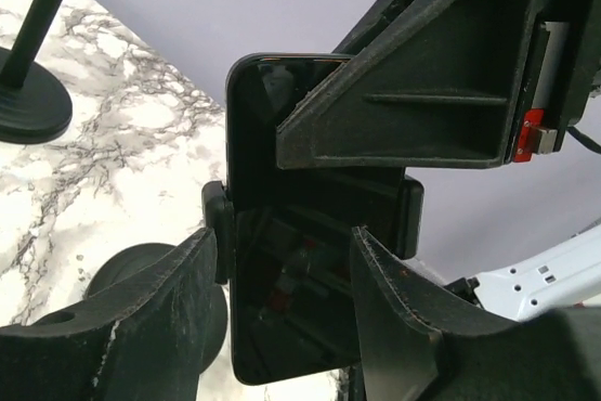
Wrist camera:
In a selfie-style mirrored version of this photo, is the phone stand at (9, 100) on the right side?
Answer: yes
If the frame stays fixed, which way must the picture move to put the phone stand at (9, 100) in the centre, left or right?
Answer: right
